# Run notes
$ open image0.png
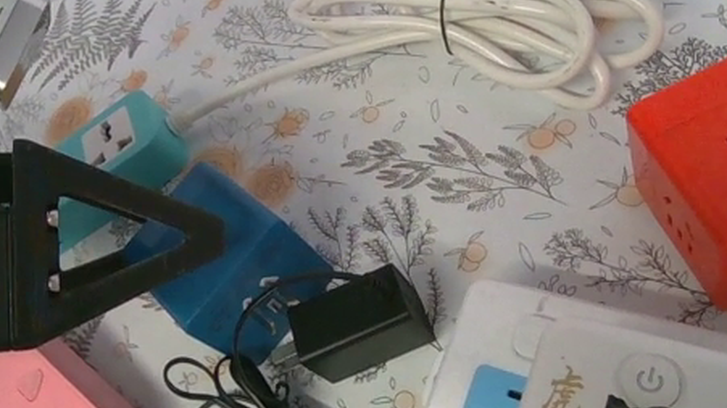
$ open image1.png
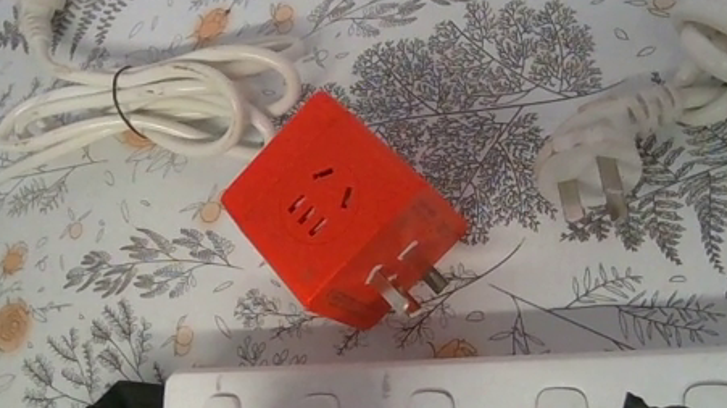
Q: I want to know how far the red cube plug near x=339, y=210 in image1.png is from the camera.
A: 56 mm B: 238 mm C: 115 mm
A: B
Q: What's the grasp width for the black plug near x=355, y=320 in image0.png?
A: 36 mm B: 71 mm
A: A
